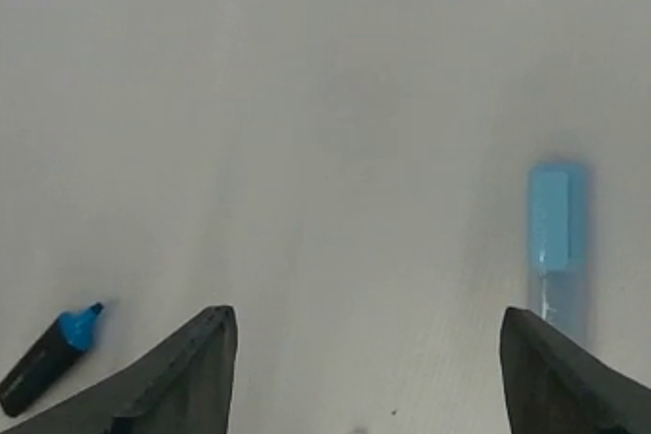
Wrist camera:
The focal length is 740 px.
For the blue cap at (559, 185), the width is 0.024 metres.
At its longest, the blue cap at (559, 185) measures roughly 0.045 metres.
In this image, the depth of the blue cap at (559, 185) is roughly 0.305 metres.
